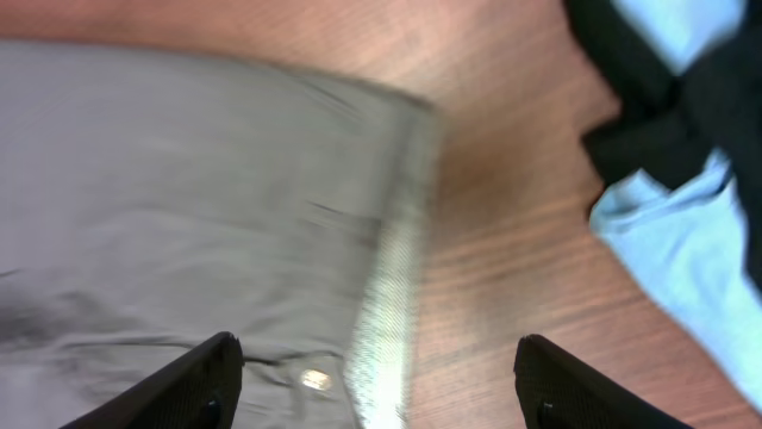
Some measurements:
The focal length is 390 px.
By how much, and which way, is the light-blue cloth at (673,232) off to the side of the gripper?
Options: left: 150 millimeters | right: 150 millimeters
right: 150 millimeters
In gripper-forward terms, how far away is the light-blue cloth at (673,232) from the tips?
Options: 102 millimeters | 11 millimeters | 24 millimeters | 49 millimeters
102 millimeters
